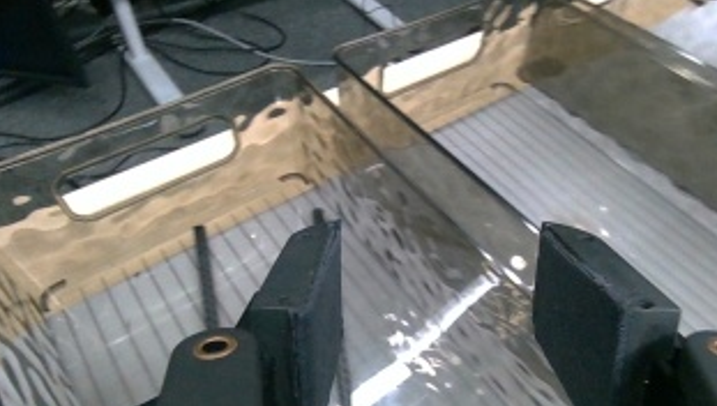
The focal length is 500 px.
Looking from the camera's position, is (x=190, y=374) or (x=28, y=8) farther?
(x=28, y=8)

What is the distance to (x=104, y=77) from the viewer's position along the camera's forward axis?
1454mm

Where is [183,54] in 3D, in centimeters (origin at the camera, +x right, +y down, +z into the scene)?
(-50.6, -43.1, 152.4)

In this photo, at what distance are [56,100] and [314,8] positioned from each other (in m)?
0.81

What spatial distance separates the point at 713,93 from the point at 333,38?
4.684 feet

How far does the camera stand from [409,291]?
0.817ft

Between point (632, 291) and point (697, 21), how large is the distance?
0.43 meters

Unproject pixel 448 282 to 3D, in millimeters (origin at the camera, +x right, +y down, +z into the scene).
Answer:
(40, 35, 217)

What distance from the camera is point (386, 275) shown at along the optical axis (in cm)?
25.9

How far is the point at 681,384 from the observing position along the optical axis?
62mm

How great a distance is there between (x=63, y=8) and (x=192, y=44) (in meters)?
0.47

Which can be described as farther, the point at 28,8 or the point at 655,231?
the point at 28,8

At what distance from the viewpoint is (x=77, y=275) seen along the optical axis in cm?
25.7

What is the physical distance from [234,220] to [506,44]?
217mm

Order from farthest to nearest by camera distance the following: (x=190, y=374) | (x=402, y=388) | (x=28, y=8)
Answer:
1. (x=28, y=8)
2. (x=402, y=388)
3. (x=190, y=374)

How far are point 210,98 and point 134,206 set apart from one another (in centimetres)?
6.6

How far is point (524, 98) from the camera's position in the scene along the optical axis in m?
0.36

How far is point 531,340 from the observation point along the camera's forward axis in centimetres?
18.3

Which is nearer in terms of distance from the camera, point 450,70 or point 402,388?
point 402,388

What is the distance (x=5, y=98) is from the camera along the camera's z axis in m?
1.39

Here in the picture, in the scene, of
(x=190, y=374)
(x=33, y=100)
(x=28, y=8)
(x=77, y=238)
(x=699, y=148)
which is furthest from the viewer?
(x=33, y=100)

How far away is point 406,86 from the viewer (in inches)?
12.38

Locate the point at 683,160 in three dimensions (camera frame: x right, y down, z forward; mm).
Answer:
(193, -26, 284)
